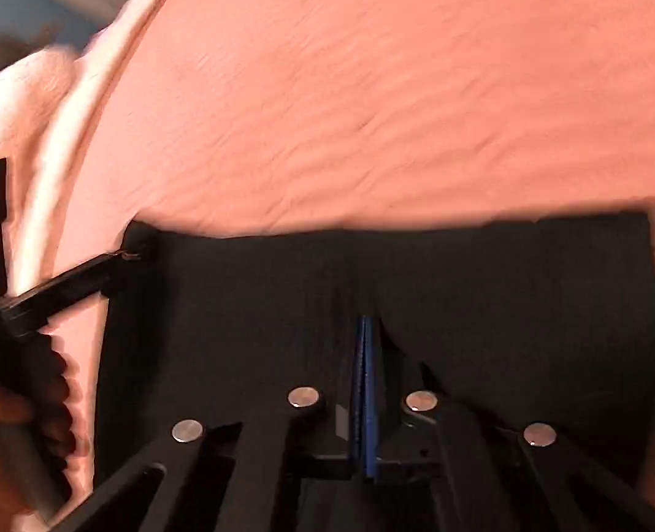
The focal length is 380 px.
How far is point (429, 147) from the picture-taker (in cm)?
18.1

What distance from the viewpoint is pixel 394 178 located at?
189 millimetres

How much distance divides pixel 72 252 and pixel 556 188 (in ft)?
2.083

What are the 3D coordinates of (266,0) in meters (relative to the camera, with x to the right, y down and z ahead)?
(-0.081, -0.304, 0.357)

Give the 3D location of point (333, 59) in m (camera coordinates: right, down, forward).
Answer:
(0.001, -0.151, 0.248)

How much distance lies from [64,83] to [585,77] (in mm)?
1202

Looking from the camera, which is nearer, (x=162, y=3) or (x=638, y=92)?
(x=638, y=92)

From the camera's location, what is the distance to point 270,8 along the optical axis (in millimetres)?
341

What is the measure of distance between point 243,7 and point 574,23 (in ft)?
1.308

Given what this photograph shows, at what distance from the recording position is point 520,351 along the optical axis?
119 millimetres

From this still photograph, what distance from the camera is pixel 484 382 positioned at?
12.2cm

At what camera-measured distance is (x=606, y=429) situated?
0.094 m

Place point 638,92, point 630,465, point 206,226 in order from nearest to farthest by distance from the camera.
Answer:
point 630,465
point 638,92
point 206,226

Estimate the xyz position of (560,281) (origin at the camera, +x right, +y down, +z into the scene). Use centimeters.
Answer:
(8.3, 0.7, 11.8)

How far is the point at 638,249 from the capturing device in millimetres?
105

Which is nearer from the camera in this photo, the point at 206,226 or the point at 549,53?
the point at 549,53

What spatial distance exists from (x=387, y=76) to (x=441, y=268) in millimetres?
137

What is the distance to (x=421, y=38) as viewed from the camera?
0.668 feet

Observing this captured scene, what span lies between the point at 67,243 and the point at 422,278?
0.626 m

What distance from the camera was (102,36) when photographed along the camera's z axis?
942 mm

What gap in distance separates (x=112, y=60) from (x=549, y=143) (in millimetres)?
909

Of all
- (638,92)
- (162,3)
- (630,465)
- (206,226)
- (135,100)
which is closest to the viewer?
(630,465)
